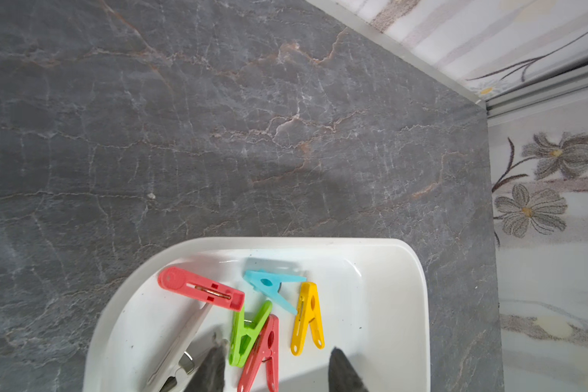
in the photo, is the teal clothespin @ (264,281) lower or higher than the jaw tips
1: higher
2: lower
1
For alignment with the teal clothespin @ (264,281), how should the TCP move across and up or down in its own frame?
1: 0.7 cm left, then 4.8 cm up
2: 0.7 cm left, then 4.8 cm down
2
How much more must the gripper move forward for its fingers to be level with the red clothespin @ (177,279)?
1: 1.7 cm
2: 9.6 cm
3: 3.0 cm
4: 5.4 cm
4
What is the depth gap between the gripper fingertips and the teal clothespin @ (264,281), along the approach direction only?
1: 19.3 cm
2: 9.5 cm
2
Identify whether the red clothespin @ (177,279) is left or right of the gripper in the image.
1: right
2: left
2
